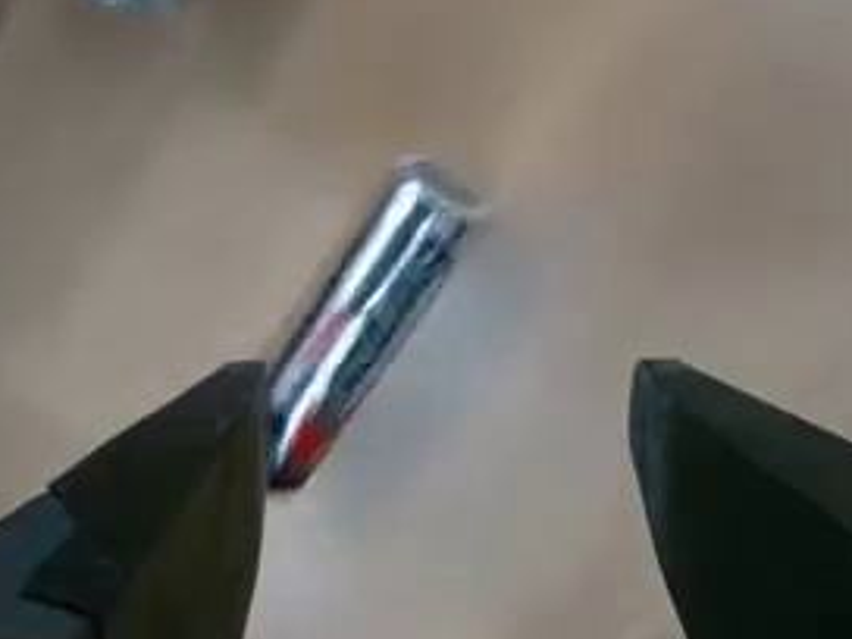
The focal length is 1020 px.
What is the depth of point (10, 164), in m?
0.15
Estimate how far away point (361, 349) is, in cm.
13.6
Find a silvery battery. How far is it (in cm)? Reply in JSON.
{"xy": [368, 321], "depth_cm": 13.5}
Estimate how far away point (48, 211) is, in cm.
14.9
